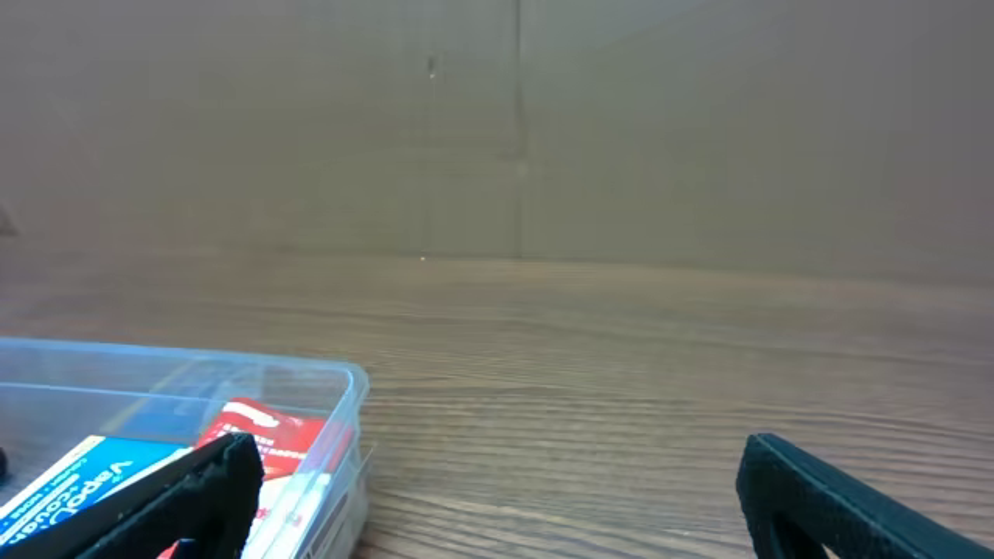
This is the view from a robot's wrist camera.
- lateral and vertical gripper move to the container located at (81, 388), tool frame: left: 263 millimeters and down: 126 millimeters
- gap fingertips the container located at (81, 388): 346 millimeters
